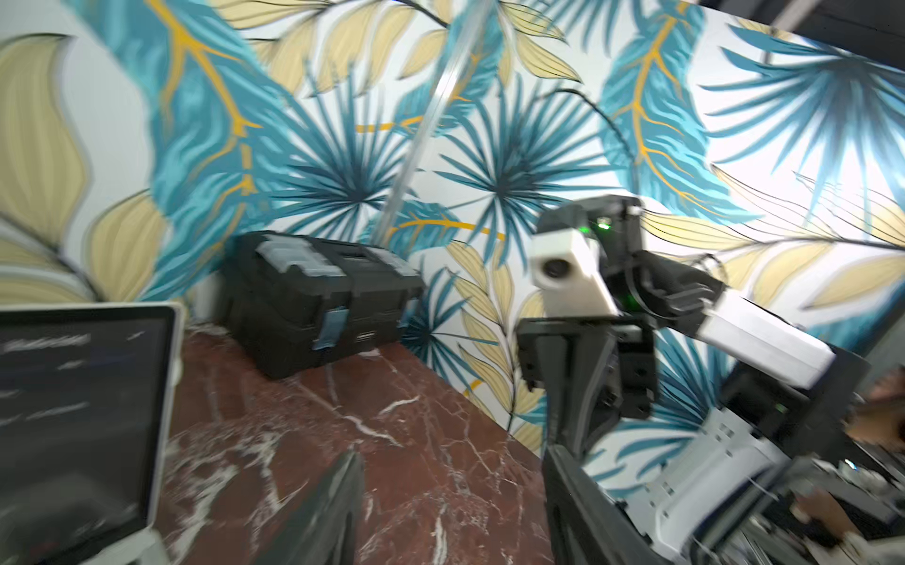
Would the slim silver-grey laptop remain out ahead of the end effector after it moves 0.3 metres forward?
(a) No
(b) Yes
Answer: a
Tell me whether the slim silver-grey laptop sits left of the fingers.
(a) Yes
(b) No
Answer: a
